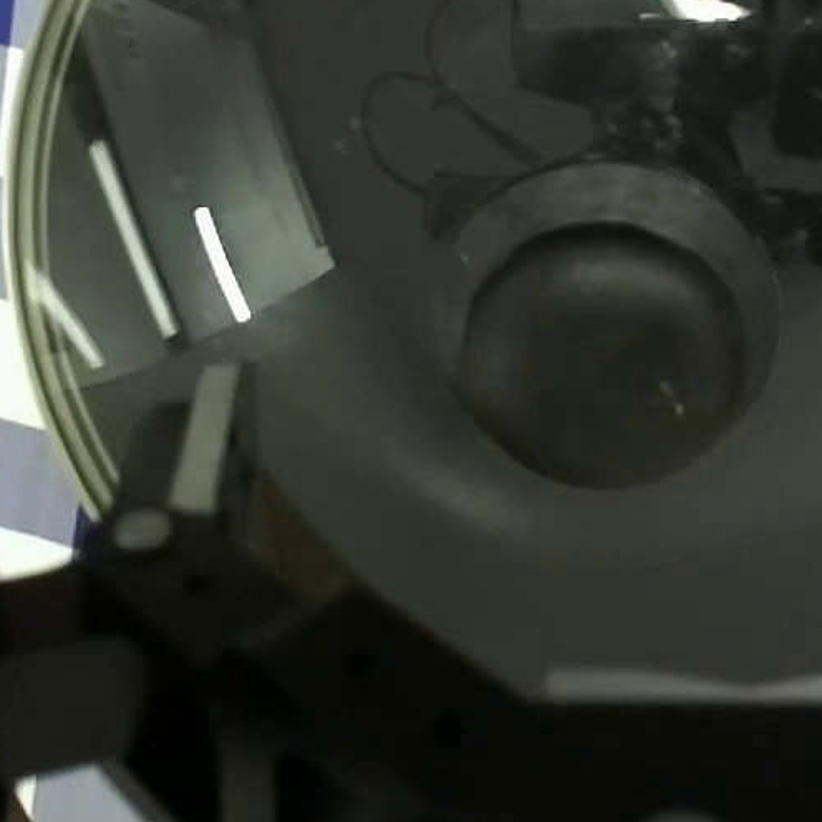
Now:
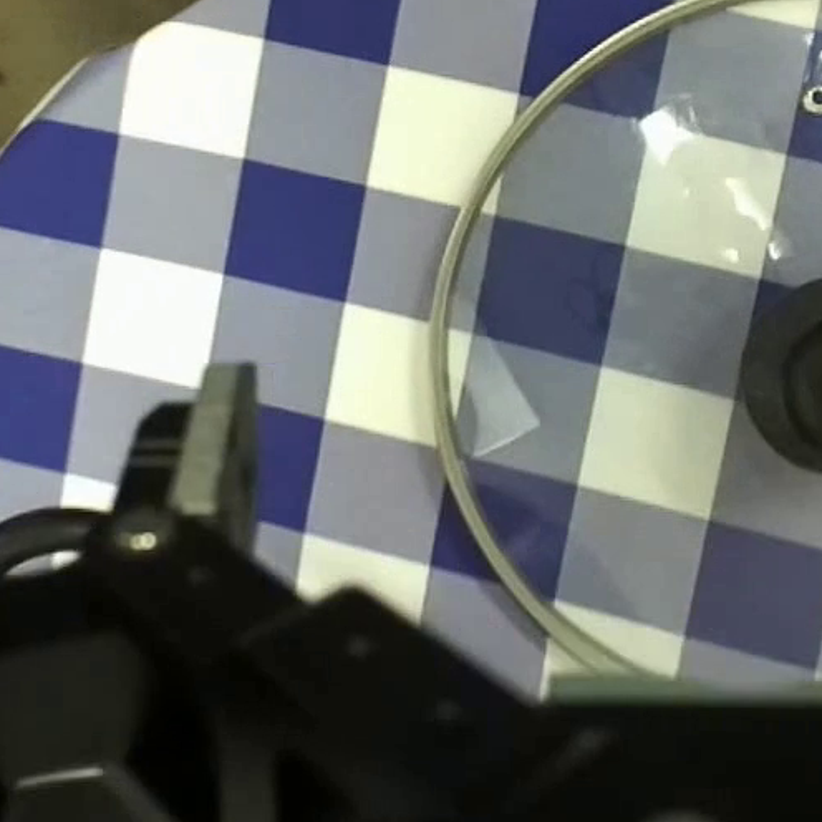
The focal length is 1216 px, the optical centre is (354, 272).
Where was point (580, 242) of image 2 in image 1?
out of view
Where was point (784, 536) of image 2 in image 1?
out of view
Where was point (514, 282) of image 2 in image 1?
out of view
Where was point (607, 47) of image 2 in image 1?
out of view
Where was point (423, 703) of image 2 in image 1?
on the gripper
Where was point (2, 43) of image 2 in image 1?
out of view
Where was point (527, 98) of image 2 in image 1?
out of view
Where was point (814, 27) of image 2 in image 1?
out of view
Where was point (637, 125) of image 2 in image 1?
out of view
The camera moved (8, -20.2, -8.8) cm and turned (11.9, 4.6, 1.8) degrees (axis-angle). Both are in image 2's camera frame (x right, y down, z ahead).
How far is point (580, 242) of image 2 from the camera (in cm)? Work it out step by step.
Match in image 1: out of view, so can't triangulate
Depth by eye ≈ 41.2 cm
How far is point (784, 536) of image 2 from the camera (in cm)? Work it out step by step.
Match in image 1: out of view, so can't triangulate
Depth by eye ≈ 40.7 cm
